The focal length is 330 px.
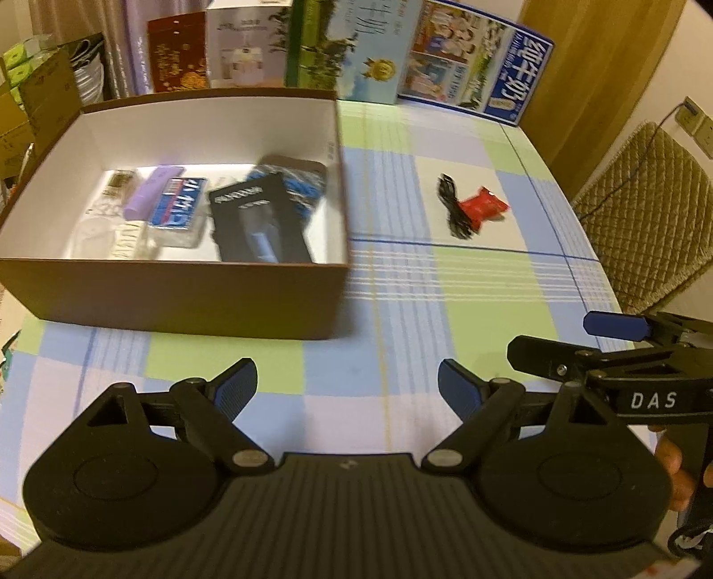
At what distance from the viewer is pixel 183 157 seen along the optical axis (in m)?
0.383

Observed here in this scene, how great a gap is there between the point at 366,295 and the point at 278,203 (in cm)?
12.6

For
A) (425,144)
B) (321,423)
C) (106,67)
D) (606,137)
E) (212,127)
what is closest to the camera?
(321,423)

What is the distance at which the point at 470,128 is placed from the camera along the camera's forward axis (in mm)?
565

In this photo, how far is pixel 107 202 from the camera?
318mm

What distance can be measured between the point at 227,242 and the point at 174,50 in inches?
16.48

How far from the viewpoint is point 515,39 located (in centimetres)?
43.9

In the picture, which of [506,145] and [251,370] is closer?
[251,370]

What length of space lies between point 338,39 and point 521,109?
410mm

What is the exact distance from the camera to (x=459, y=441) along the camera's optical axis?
0.216ft

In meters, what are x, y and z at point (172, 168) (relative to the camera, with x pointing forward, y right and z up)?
(0.383, -0.237, 0.155)

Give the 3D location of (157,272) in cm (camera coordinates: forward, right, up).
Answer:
(19.4, -12.6, 0.8)

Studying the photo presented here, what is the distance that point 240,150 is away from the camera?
1.274 feet

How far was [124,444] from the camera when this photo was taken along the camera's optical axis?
0.055 m

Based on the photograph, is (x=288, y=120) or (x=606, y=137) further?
(x=606, y=137)

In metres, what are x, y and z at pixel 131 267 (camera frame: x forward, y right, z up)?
(0.187, -0.145, 0.011)

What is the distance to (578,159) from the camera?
32.02 inches

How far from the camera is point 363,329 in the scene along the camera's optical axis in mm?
318

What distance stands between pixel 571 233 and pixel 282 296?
0.474 metres

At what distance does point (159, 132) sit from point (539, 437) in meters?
0.458

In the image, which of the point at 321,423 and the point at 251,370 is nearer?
the point at 251,370

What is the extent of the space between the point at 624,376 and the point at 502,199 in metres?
0.424

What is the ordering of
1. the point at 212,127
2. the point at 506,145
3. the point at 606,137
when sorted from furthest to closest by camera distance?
the point at 606,137 > the point at 506,145 > the point at 212,127
